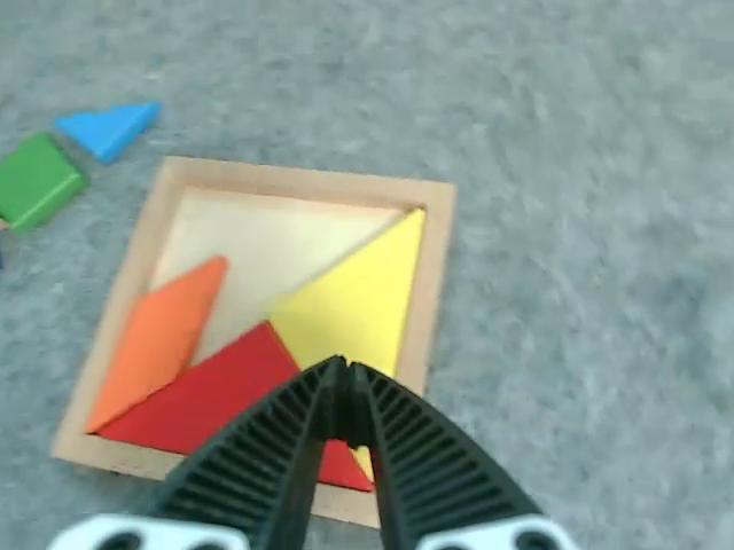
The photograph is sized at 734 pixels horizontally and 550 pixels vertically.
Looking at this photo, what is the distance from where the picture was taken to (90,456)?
17.3cm

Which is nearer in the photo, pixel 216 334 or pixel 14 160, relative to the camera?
pixel 216 334

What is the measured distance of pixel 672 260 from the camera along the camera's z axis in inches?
7.24

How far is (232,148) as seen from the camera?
8.81 inches

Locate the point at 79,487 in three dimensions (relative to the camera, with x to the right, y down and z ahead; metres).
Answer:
(-0.103, 0.073, 0.178)

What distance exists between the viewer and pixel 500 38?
229mm

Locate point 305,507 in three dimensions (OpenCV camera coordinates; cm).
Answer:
(-1.4, 4.5, 10.1)

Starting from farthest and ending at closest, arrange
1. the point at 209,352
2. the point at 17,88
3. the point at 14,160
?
the point at 17,88, the point at 14,160, the point at 209,352

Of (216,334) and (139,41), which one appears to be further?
(139,41)

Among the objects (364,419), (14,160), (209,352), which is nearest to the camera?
(364,419)

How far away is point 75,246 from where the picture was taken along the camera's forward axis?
0.705 ft

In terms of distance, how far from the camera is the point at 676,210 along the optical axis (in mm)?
191

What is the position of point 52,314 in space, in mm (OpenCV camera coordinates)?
(-129, 15, 204)

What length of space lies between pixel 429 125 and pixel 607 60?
0.262ft

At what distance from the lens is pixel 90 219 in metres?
0.219

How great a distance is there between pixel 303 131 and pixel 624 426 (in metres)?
0.167

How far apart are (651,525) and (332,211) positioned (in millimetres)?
151

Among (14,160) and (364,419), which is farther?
(14,160)

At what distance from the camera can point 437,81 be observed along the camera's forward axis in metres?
0.224

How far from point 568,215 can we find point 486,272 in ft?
0.125

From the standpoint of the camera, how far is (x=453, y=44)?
0.231m

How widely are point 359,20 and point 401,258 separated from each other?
12.8cm

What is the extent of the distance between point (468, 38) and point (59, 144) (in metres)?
0.191
